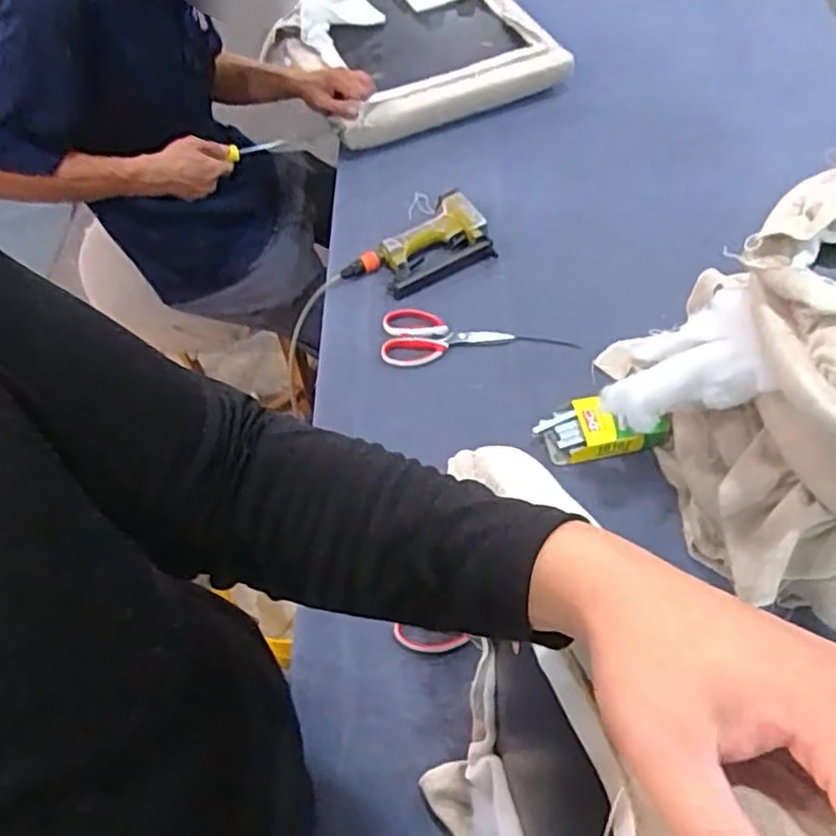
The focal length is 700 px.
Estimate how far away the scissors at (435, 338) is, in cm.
103.4
